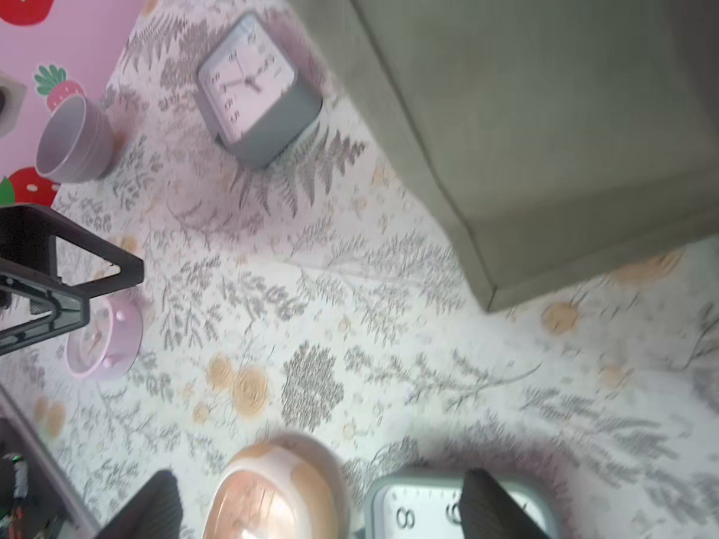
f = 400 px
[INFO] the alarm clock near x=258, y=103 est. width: 10.3 centimeters.
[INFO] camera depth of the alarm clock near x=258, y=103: 39.8 centimeters.
